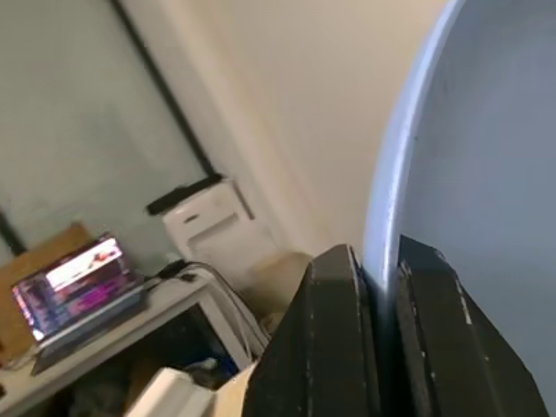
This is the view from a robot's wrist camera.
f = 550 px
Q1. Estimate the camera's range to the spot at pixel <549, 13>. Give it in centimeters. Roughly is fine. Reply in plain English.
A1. The z-distance from the camera to the spot at pixel <549, 13> is 13 cm.

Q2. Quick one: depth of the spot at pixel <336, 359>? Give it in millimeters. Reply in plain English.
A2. The spot at pixel <336, 359> has a depth from the camera of 65 mm.

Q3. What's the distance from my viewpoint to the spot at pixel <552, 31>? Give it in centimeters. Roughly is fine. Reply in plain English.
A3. Looking through the camera, the spot at pixel <552, 31> is about 13 cm away.

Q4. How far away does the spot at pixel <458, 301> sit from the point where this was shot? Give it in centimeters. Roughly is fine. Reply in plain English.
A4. The spot at pixel <458, 301> lies at roughly 7 cm from the camera.

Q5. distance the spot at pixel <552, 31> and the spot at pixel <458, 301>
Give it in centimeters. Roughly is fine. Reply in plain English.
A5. The actual distance between the spot at pixel <552, 31> and the spot at pixel <458, 301> is close to 9 cm.

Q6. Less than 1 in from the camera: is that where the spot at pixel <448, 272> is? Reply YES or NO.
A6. NO.

